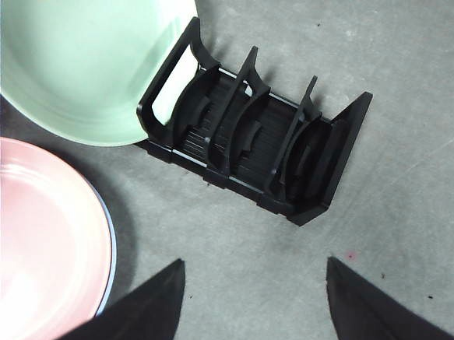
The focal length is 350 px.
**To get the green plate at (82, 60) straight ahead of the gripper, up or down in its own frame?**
Move up.

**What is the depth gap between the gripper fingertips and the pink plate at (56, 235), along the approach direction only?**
Close to 16.5 centimetres.

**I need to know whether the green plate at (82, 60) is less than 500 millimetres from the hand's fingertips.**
yep

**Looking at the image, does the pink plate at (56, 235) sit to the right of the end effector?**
nope

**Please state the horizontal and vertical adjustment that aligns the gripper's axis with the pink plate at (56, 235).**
You'd move 17.2 centimetres to the left and 7.8 centimetres down.

